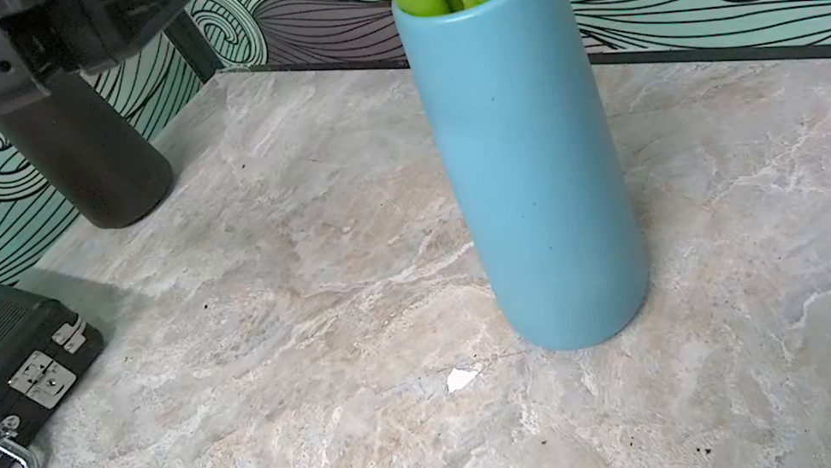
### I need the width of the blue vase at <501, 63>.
0.082 metres

